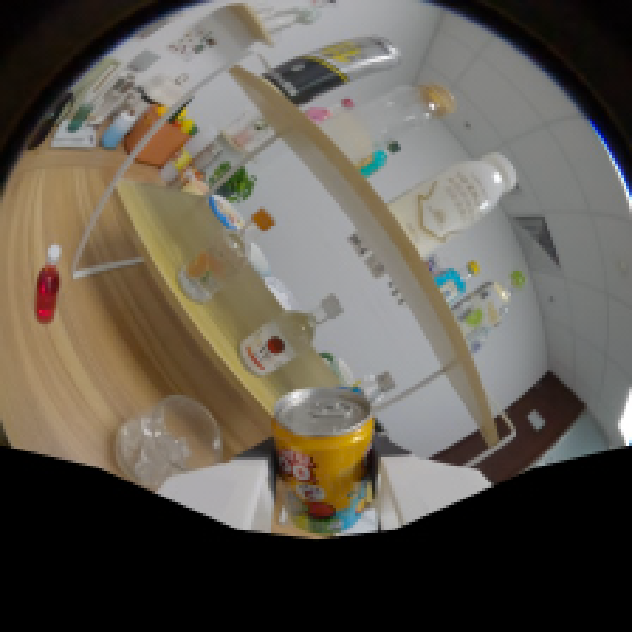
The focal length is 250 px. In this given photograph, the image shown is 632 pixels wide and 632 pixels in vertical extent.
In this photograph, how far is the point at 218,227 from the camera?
0.33 m

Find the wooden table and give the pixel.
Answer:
[57, 382]

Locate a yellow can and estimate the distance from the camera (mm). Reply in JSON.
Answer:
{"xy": [323, 458], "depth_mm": 85}

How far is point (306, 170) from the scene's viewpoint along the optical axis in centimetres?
176.7

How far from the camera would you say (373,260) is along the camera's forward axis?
192.4 cm

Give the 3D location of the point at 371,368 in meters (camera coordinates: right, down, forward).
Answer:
(0.504, 0.464, 2.200)

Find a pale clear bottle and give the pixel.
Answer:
(373, 119)

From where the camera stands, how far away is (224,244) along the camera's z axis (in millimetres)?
176

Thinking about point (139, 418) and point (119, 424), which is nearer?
point (139, 418)

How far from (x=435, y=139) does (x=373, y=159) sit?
84.40 inches

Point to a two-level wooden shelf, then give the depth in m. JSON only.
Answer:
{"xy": [170, 260], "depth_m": 0.196}

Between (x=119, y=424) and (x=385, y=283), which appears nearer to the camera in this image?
(x=119, y=424)

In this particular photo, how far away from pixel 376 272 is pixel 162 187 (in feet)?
6.09

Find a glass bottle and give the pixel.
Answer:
(213,269)

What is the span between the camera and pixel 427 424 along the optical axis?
7.684 feet

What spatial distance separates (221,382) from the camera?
0.39m

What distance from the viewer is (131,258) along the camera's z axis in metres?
0.33

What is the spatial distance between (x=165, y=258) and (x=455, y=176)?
258 mm

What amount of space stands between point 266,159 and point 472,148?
5.968ft

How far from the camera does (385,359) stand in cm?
216.1

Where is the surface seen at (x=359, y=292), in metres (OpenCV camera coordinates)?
(0.360, -0.213, 2.011)

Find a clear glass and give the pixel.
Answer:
(167, 435)
